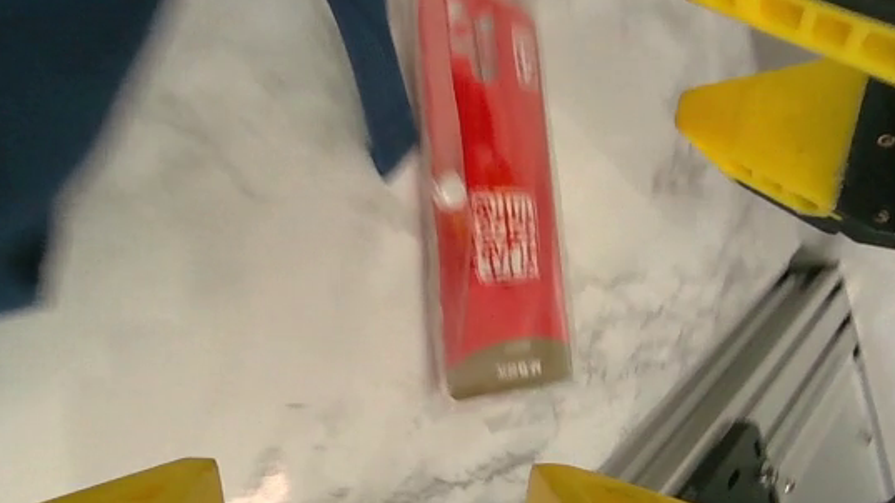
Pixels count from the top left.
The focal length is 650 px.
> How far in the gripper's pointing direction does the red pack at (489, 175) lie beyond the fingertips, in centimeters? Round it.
18 cm.
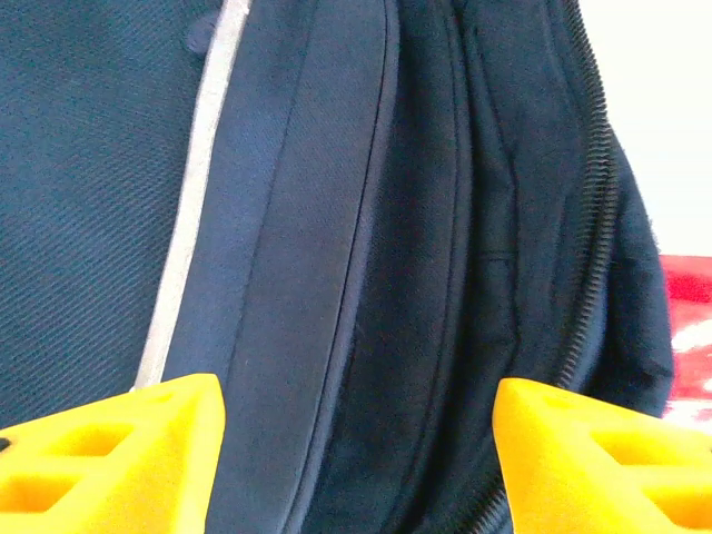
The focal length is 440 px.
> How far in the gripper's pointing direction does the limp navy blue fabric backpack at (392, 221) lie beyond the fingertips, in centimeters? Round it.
6 cm.
